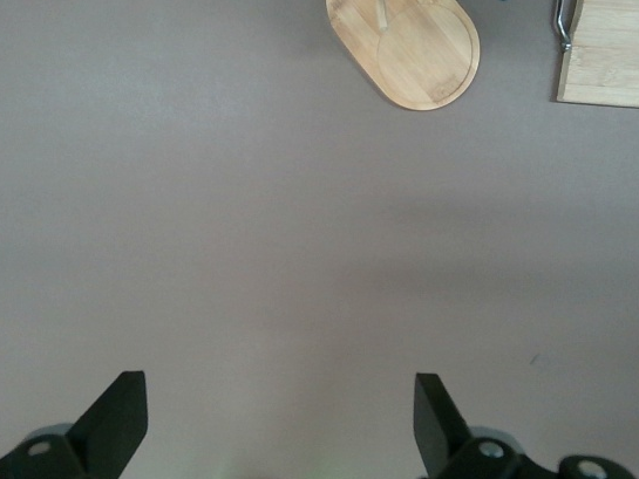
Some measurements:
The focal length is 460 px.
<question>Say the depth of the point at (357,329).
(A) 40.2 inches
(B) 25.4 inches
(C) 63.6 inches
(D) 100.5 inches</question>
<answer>(B) 25.4 inches</answer>
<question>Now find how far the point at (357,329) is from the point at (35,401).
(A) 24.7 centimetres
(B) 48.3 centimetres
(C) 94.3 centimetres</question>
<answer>(B) 48.3 centimetres</answer>
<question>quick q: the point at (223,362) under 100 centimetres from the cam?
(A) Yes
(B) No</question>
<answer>(A) Yes</answer>
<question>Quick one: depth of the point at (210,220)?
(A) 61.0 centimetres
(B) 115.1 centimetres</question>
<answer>(A) 61.0 centimetres</answer>
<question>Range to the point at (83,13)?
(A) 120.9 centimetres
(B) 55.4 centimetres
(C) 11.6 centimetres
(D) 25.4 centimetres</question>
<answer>(B) 55.4 centimetres</answer>
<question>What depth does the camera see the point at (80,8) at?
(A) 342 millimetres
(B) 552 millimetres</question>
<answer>(B) 552 millimetres</answer>
